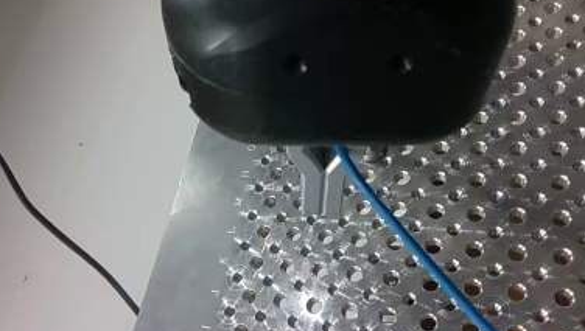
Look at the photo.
Q: Give me the depth of point column 63, row 171. Roughly is fine.
A: approximately 1310 mm
Q: how far is point column 143, row 34 from point column 63, row 171 in real life
Roughly is fine.
A: approximately 501 mm
Q: what is distance of point column 406, row 148 to the camera
Roughly is fine.
A: approximately 284 mm
Q: Which is nearer in depth, point column 143, row 34 or point column 504, row 235?
A: point column 504, row 235
Q: What's the distance from my viewpoint to point column 568, row 212? Roughly is fine.
A: approximately 238 mm
Q: What depth does the camera see point column 461, row 328 at? Roughly is fine.
A: approximately 232 mm
